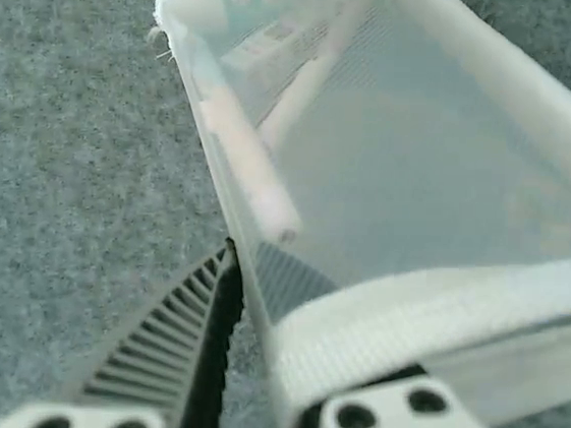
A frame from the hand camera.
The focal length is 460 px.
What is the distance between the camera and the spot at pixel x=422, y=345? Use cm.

Maybe 7.1 cm.

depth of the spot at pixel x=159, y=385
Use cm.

Maybe 6.9 cm.

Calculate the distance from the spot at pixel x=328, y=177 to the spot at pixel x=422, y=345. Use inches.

4.9 in or so.

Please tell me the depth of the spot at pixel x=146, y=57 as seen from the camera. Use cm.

21.7 cm.

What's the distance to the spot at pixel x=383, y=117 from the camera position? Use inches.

Looks like 7.8 in.

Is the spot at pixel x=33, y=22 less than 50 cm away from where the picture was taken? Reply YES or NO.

YES

